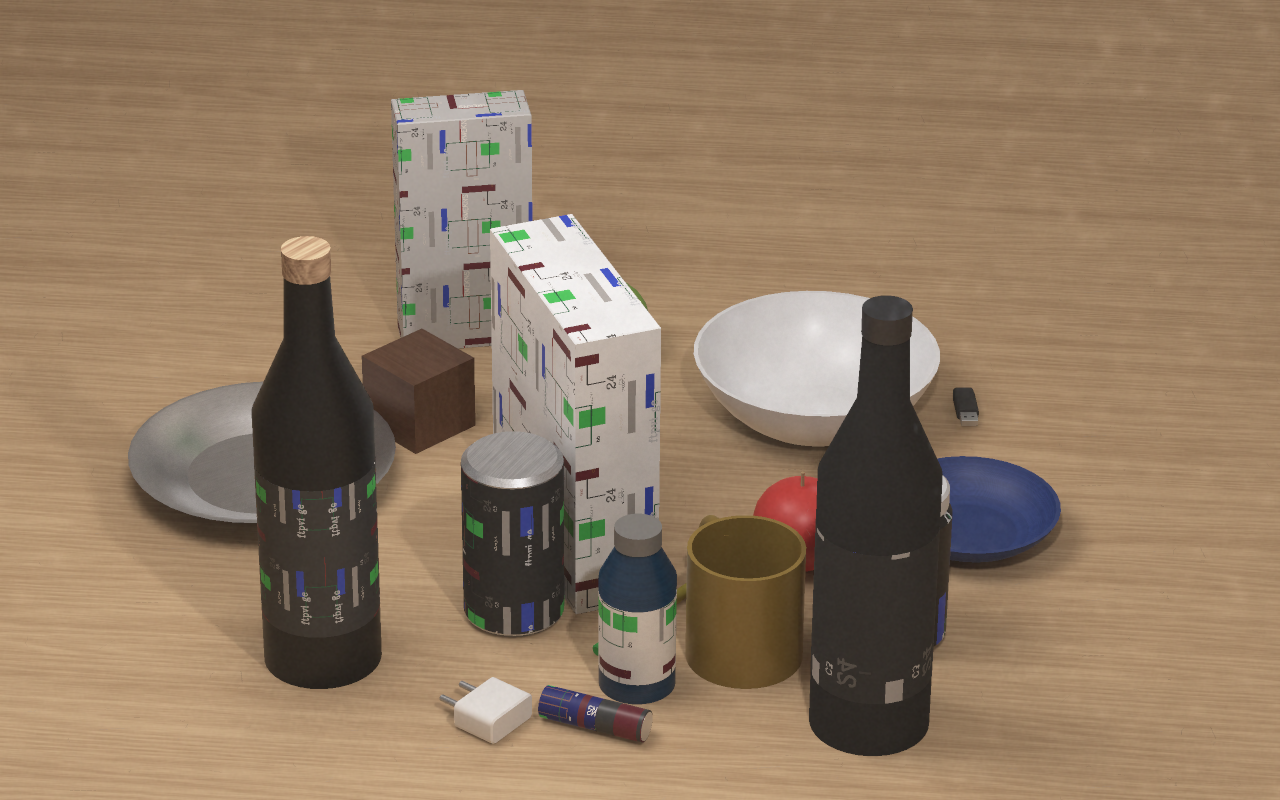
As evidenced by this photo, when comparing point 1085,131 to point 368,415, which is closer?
point 368,415

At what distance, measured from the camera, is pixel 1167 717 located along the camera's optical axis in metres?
2.506

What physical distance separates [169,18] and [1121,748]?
125.1cm

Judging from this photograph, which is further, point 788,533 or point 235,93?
point 235,93

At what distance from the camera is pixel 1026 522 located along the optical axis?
8.814 ft

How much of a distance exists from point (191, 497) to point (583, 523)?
12.01 inches

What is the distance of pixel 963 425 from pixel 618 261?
0.343 metres

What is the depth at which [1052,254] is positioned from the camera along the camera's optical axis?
301.9 cm

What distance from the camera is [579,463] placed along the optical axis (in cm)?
253.9

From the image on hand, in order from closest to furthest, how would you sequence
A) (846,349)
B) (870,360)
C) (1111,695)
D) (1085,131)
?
1. (870,360)
2. (1111,695)
3. (846,349)
4. (1085,131)

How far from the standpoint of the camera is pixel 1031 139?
3181 mm

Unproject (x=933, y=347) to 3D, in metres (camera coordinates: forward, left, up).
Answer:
(2.796, -0.207, 0.037)

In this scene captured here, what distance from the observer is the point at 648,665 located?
2.500m

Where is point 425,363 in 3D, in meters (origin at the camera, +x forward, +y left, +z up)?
(2.765, 0.150, 0.026)

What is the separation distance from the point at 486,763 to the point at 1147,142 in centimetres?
97.8

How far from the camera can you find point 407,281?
9.368 ft

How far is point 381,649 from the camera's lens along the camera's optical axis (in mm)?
2557
